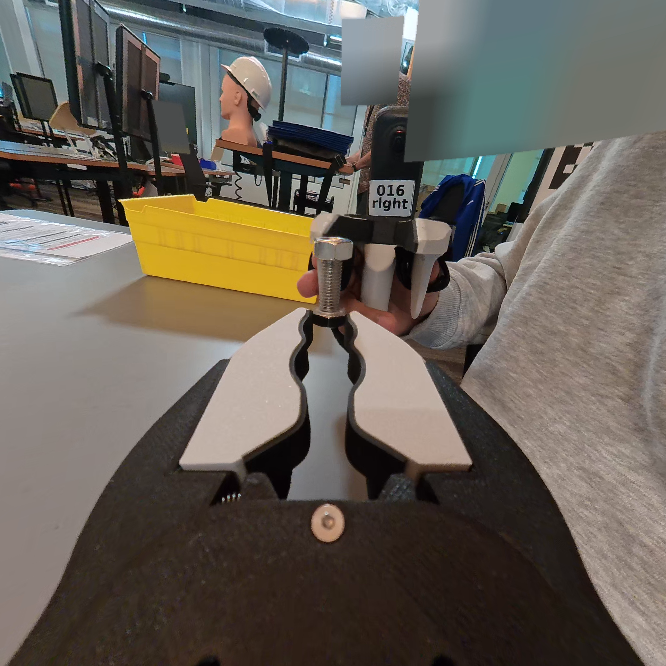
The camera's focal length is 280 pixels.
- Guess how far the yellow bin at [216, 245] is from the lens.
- around 39.1 cm
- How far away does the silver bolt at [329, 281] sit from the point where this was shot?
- around 12.9 cm
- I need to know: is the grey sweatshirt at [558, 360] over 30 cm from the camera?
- nope
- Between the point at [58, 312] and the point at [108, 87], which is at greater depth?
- the point at [108, 87]
